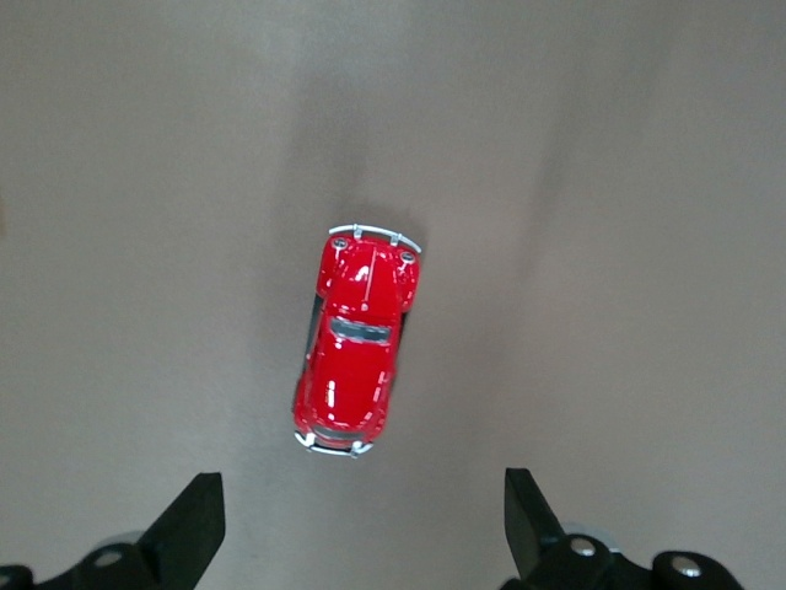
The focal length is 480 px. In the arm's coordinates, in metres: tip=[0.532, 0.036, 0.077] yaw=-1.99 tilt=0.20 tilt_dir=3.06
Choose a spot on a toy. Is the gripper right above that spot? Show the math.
Toy: pixel (356, 357)
Where the gripper would land: (365, 402)
Error right in the picture ~ -0.003 m
Error up in the picture ~ 0.023 m
Picture right, in the arm's axes = (cos(yaw), sin(yaw)) = (cos(-1.99), sin(-1.99)) = (-0.407, -0.913)
Picture up, in the arm's axes = (-sin(yaw), cos(yaw)) = (0.913, -0.407)
Move = error right * picture right + error up * picture up = -0.003 * (-0.407, -0.913) + 0.023 * (0.913, -0.407) = (0.022, -0.007) m
New position = tip + move = (0.532, 0.036) + (0.022, -0.007) = (0.554, 0.029) m
Distance to move = sqrt(0.022**2 + (-0.007)**2) = 0.023 m
Lined up (within 0.02 m)? 0.023 >= 0.02, so no
